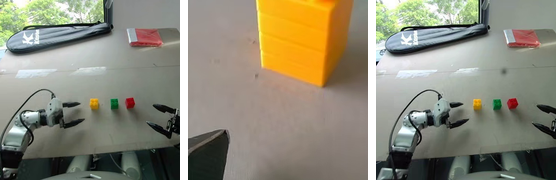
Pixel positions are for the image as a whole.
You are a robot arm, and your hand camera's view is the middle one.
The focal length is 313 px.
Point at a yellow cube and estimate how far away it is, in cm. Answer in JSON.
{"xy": [305, 25], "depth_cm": 12.5}
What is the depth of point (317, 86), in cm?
14.3
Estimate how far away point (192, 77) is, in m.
0.14
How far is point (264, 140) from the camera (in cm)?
12.1
